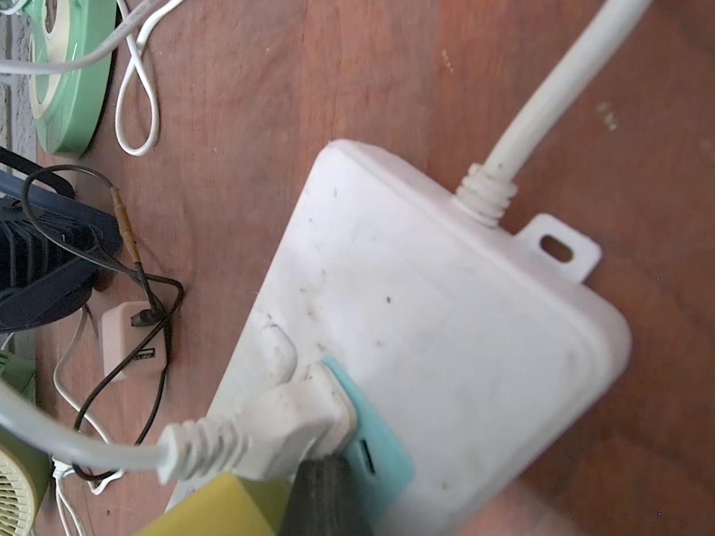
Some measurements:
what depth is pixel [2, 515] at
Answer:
roughly 0.401 m
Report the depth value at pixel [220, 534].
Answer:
roughly 0.082 m
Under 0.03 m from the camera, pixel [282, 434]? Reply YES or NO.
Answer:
NO
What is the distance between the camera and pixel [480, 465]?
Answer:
roughly 0.078 m
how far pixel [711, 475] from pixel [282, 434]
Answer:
roughly 0.085 m
